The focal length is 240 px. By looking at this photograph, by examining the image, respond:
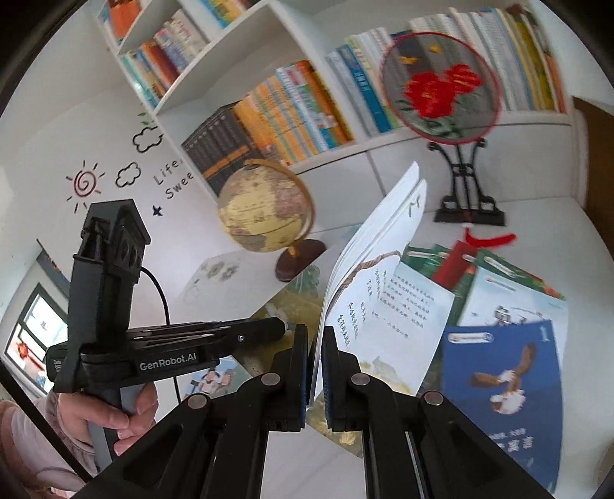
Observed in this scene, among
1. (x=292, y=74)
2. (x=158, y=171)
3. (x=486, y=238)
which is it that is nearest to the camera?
(x=486, y=238)

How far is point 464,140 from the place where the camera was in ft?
0.940

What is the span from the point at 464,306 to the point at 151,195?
75.90 inches

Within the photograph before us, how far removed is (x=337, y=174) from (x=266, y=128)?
21.7cm

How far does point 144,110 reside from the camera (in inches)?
49.40

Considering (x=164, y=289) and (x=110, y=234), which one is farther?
(x=164, y=289)

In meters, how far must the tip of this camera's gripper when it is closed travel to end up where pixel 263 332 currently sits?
0.048

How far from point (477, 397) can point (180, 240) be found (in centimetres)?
192.5

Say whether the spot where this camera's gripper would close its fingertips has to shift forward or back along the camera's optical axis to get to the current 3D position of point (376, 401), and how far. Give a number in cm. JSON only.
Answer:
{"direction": "back", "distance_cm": 6.2}

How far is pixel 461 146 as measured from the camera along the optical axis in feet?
0.995

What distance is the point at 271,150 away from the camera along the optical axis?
21.37 inches

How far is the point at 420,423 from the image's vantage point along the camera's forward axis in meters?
0.061

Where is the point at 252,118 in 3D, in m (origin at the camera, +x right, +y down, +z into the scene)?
(-0.144, -0.383, 0.487)

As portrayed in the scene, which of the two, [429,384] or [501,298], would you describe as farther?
[501,298]

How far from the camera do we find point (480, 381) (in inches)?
7.12

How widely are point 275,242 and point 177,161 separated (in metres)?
1.783

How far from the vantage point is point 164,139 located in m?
1.474

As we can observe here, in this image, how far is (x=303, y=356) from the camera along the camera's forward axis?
96mm

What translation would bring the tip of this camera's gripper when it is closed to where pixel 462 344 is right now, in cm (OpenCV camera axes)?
(16.7, 4.3, 8.5)

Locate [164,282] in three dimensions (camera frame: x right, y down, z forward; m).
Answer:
(-1.071, 0.072, 1.509)

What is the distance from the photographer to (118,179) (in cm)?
119.2

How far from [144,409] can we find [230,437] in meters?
0.119

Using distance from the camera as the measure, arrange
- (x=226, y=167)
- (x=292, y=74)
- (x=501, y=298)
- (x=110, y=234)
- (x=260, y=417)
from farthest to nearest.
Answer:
1. (x=226, y=167)
2. (x=292, y=74)
3. (x=501, y=298)
4. (x=110, y=234)
5. (x=260, y=417)

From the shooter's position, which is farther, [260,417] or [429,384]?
[429,384]

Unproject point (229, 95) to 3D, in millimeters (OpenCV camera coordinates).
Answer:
(-267, -586, 587)

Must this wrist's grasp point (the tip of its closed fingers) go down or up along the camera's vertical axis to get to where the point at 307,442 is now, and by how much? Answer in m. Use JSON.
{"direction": "down", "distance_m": 0.184}

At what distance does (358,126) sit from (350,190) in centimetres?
15.5
